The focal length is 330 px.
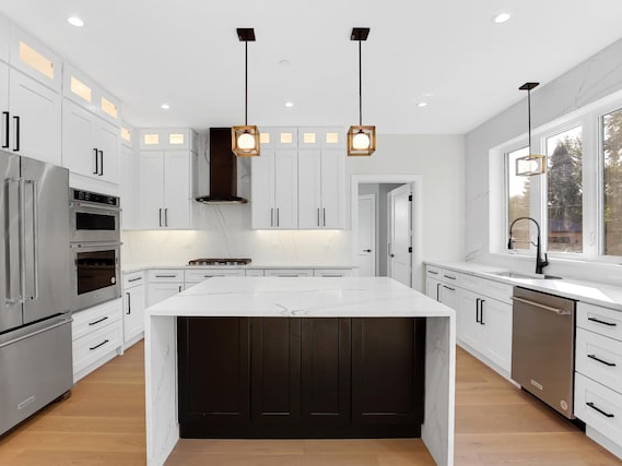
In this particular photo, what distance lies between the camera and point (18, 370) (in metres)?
2.06

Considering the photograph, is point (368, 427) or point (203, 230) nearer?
point (368, 427)

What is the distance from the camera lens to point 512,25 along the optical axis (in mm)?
2274

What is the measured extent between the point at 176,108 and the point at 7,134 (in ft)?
5.99

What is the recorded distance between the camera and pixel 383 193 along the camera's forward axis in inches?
263

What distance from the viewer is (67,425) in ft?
7.22

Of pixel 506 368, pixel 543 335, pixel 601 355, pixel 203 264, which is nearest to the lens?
pixel 601 355

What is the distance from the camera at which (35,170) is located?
7.24ft

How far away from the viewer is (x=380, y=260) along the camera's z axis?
657 centimetres

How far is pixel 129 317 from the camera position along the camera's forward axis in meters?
3.65

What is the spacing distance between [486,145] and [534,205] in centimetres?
105

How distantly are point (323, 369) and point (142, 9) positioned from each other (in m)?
2.54

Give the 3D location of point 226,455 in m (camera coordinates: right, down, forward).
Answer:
(-0.50, 1.33, 1.93)

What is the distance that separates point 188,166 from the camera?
431 cm

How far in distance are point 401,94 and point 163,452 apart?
3.55m

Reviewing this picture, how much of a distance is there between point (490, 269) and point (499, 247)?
598mm

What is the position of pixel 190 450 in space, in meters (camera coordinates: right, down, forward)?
(-0.73, 1.32, 1.97)

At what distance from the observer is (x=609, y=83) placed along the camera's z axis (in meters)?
2.56

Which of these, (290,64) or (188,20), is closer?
(188,20)

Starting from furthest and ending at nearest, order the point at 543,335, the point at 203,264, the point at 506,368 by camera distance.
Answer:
the point at 203,264, the point at 506,368, the point at 543,335

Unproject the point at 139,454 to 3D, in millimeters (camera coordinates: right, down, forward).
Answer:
(-1030, 1329, 1928)

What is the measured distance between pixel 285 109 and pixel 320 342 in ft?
8.96
